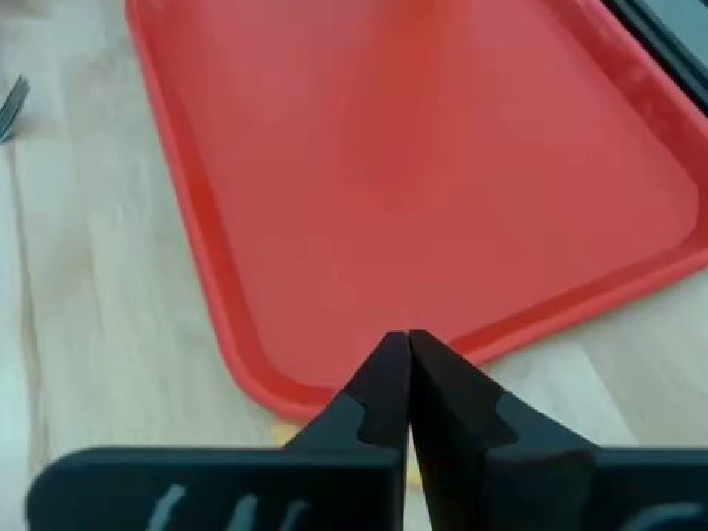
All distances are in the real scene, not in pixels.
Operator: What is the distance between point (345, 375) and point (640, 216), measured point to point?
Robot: 22.6 cm
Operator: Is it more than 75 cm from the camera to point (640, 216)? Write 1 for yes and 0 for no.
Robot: 0
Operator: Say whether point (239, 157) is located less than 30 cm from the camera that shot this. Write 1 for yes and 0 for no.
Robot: 0
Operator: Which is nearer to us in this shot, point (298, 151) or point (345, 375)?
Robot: point (345, 375)
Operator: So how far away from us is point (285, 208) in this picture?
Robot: 34.6 cm
